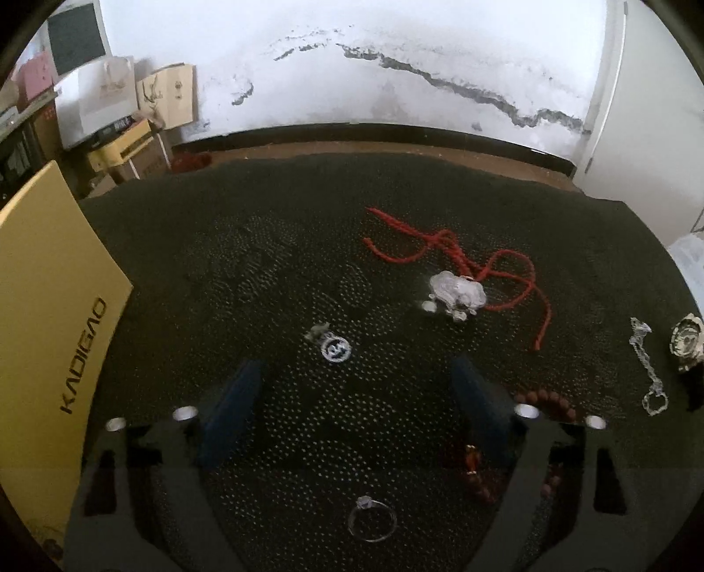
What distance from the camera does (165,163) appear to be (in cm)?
103.4

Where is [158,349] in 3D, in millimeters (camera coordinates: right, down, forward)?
(-110, 37, 122)

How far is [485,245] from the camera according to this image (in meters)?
0.171

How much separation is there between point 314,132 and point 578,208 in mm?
1323

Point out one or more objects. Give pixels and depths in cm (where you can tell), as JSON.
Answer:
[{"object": "tangled red cord", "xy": [460, 257]}, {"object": "thin silver ring", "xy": [372, 522]}, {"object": "dark dotted cloth", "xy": [273, 273], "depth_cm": 15.5}, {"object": "silver pendant", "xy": [458, 293], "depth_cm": 13.7}, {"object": "yellow box", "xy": [49, 308]}, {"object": "round silver charm", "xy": [335, 349], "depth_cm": 12.7}]

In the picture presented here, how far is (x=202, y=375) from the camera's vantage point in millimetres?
115

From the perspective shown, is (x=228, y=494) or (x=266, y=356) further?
(x=266, y=356)

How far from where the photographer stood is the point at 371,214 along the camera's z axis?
0.188 metres

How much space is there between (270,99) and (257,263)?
1.352m

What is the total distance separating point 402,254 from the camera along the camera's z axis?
0.165 meters

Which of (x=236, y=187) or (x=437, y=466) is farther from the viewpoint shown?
(x=236, y=187)

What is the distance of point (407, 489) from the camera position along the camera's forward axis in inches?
3.41

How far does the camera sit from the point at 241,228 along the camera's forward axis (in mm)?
181

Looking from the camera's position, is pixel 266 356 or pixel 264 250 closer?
pixel 266 356

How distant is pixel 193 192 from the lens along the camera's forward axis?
0.217 m

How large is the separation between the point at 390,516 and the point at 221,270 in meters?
0.162

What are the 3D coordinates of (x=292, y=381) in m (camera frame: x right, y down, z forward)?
(-0.028, 0.044, 0.117)

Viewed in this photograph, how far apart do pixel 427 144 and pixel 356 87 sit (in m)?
0.485
